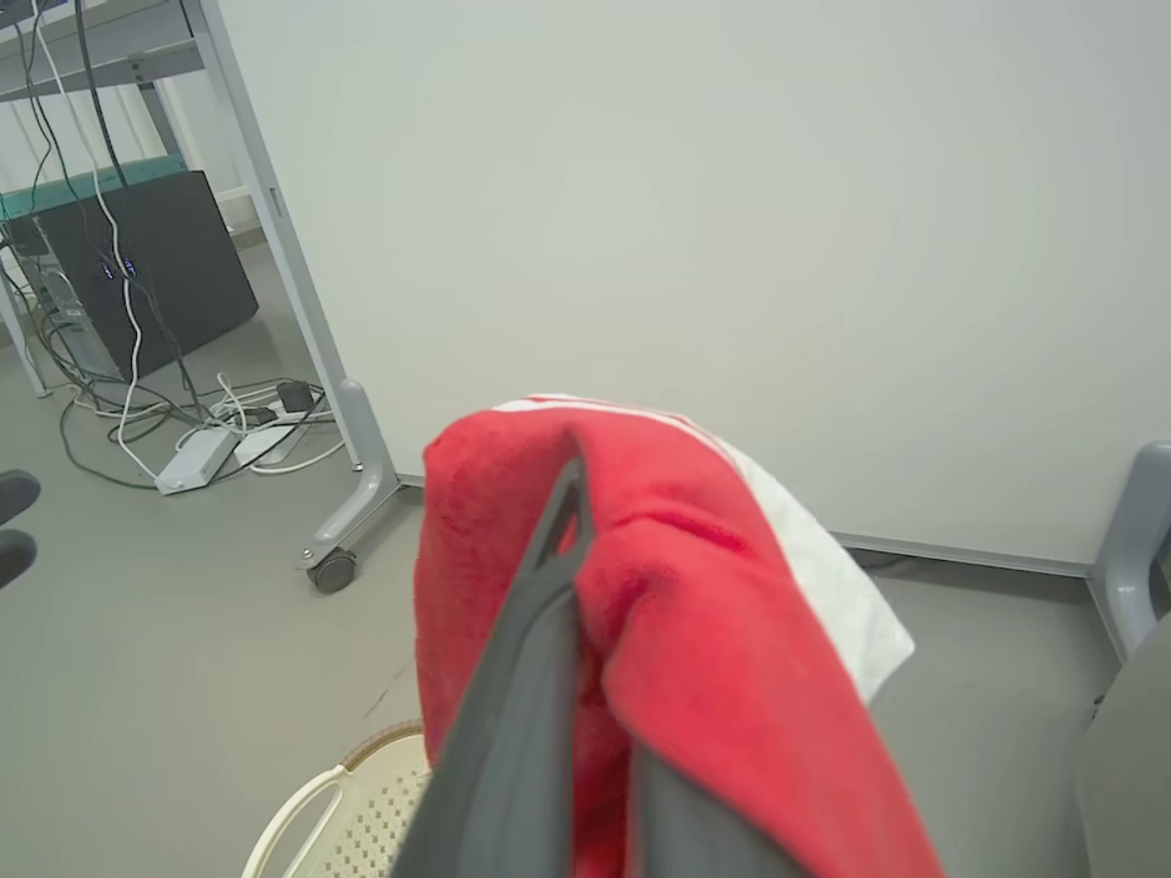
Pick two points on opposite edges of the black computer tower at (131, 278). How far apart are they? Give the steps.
Actual span ≈ 57.8 cm
Opposite edges: (36, 310), (234, 246)
Apparent span = √((234 - 36)² + (310 - 246)²) = 208 px
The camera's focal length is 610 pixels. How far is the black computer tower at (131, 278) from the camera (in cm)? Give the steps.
Distance = focal length · actual span / apparent span = 610 · 57.8 / 208 = 169.5 cm
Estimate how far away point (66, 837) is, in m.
0.60
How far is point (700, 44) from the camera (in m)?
0.51
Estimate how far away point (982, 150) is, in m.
0.48
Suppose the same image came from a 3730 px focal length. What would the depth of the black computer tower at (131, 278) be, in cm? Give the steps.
Distance = focal length · actual span / apparent span = 3730 · 57.8 / 208 = 1036.5 cm
